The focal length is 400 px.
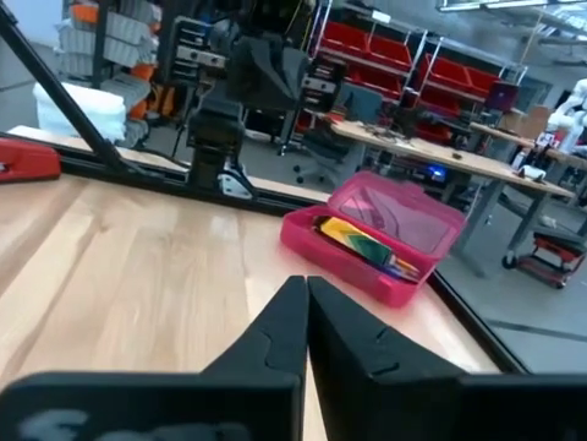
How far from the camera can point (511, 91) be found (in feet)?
13.061

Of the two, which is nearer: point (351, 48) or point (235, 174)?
point (235, 174)

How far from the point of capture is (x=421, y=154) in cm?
259.0

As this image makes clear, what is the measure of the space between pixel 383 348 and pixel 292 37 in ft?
1.290

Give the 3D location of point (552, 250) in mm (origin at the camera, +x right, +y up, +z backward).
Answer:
(2065, -240, -3301)

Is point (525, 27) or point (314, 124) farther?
point (525, 27)

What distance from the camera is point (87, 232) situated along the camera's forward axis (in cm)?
46.9

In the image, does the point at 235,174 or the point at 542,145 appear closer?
the point at 235,174

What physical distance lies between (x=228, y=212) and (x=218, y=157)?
9.1cm

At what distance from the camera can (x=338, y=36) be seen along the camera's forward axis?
3947 millimetres

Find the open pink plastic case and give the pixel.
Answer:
[380,239]

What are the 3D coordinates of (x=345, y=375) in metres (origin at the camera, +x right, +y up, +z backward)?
(0.009, -0.027, -0.071)

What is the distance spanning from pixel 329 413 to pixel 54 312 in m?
0.341

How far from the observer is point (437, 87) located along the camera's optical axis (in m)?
4.216

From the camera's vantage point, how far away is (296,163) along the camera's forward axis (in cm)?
380.9

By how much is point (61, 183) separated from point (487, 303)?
2679 mm

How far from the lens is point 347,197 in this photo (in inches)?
29.08

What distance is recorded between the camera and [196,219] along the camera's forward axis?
1.923 ft
